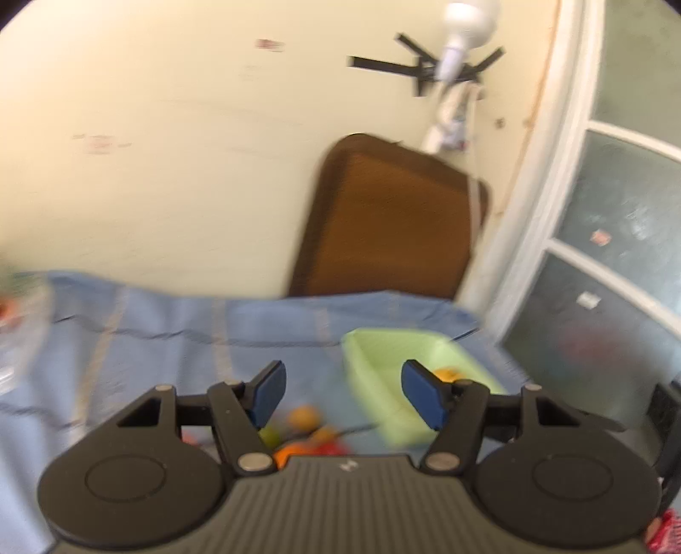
[INFO] d(point column 549, row 365, point column 101, row 235) (inches): 32.1
[INFO] distance from camera to point column 549, row 365 (inches): 21.0
[INFO] camera depth of point column 101, row 235 (inches): 13.7
[INFO] camera-to-point column 310, row 41 distance (inches): 13.3
